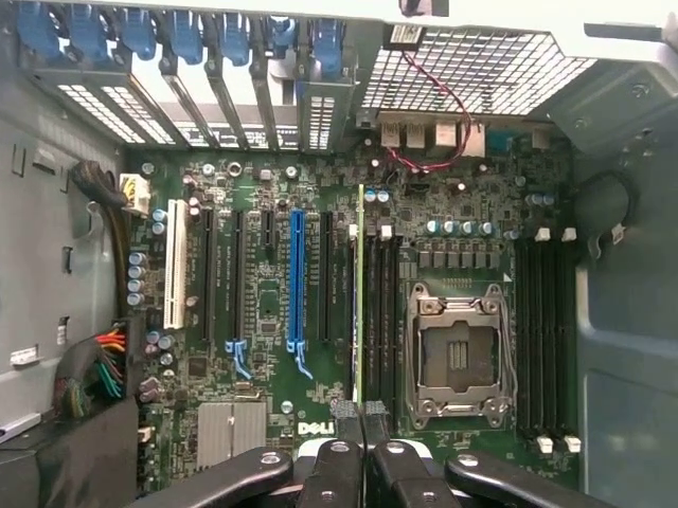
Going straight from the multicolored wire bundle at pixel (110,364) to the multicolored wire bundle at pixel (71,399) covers 3.8 centimeters.
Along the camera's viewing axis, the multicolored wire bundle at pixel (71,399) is 21.1 centimeters out.
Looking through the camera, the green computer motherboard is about 28.9 centimeters away.
